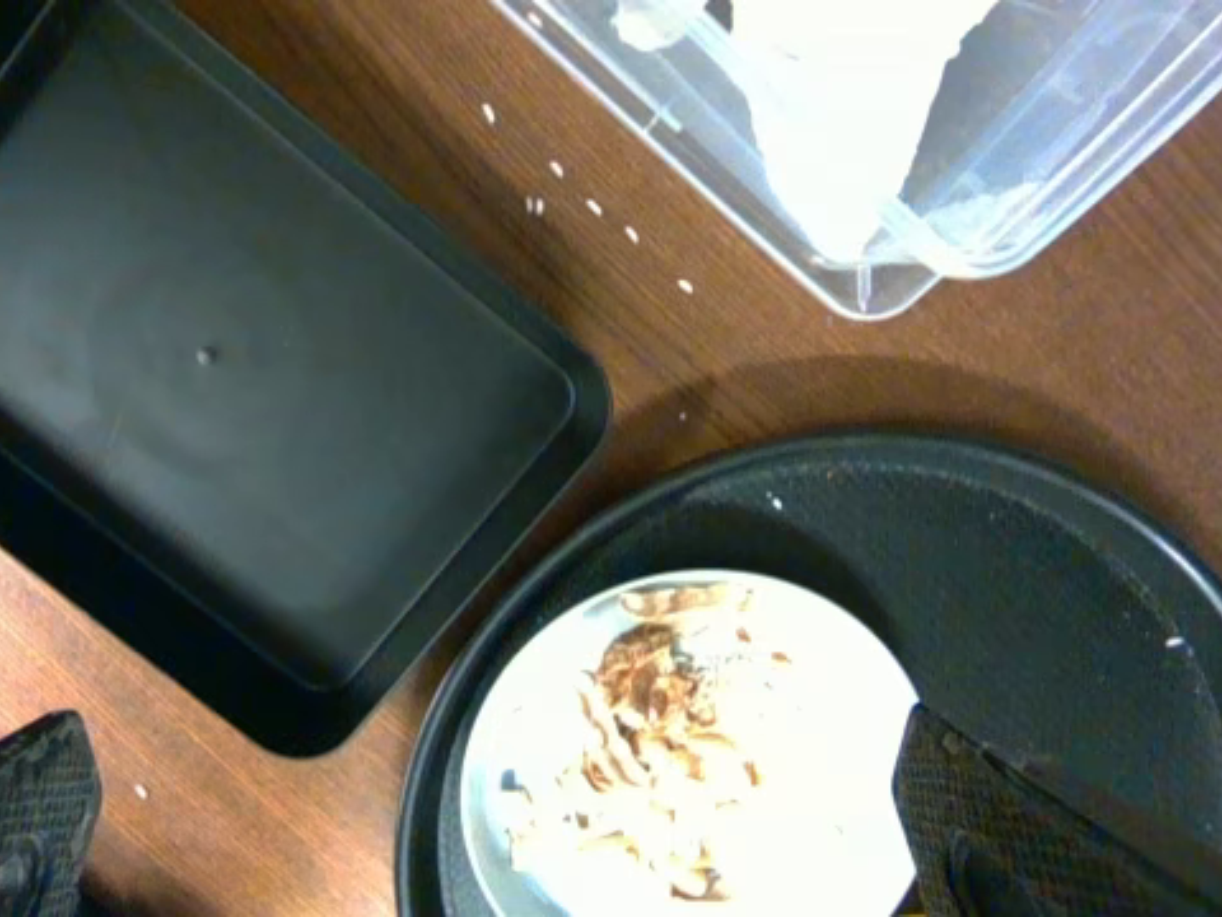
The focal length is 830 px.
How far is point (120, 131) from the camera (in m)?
0.315
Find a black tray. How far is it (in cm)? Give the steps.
Position in the image: (85, 281)
Opposite edges: (8, 547), (324, 135)
Span in pixels = sqrt((324 - 8)**2 + (547 - 135)**2) = 519 px
Real span ~ 19.4 cm
Distance from the camera = focal length * real span / span in pixels = 830 * 19.4 / 519 = 31.0 cm
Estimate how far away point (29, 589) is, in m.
0.340
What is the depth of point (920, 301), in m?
0.321
